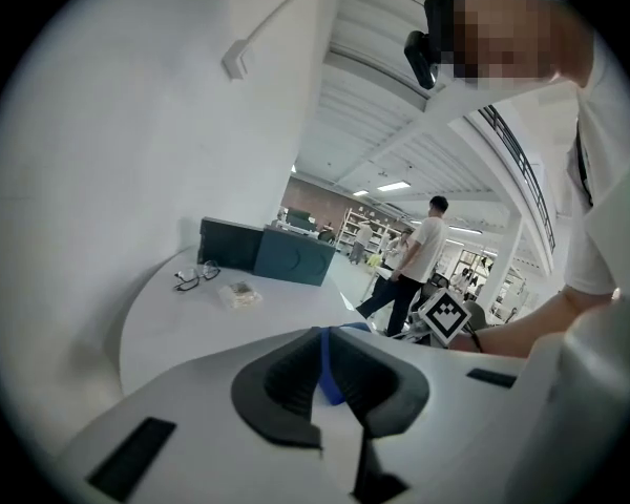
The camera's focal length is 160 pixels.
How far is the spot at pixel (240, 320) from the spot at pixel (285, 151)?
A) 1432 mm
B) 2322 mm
A) 1432 mm

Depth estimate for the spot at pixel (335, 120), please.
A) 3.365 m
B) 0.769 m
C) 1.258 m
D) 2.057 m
D) 2.057 m

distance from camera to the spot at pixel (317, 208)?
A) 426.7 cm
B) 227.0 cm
A) 426.7 cm

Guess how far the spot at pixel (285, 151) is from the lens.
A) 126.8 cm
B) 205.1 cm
A) 126.8 cm

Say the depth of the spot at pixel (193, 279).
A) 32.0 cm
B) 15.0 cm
A) 32.0 cm

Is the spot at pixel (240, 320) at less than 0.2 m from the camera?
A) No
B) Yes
A) No

